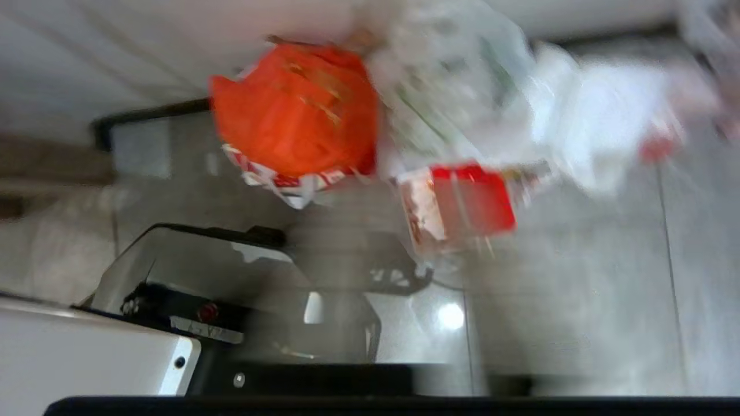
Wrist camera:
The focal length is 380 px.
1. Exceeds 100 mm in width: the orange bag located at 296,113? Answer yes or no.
yes
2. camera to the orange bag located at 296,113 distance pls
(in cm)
53.9
